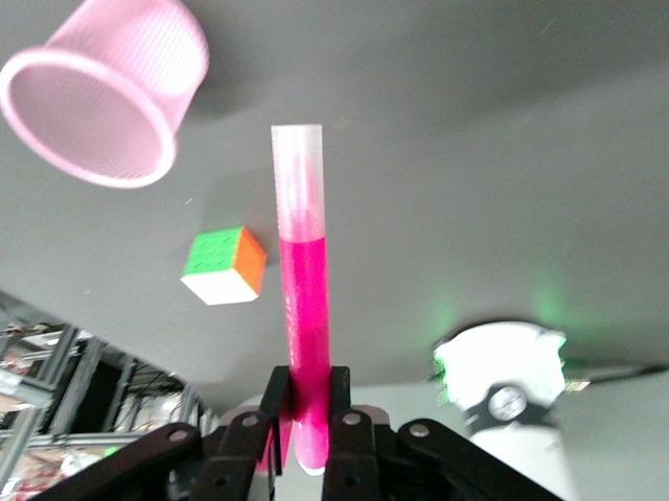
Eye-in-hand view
**What is the depth value of the pink marker at (303, 303)?**
0.136 m

**Give me the direct distance from the pink marker at (303, 303) to the pink cup at (106, 94).**
0.257 m

**Let me know the depth of point (28, 265).**
0.543 m

**I want to know how far point (161, 241) is from point (96, 265).**
0.125 m

**Who's farther from the camera here, the pink cup at (106, 94) or point (505, 257)?**
point (505, 257)

**Which of point (274, 195) and point (161, 241) is the camera farther from?**
point (161, 241)

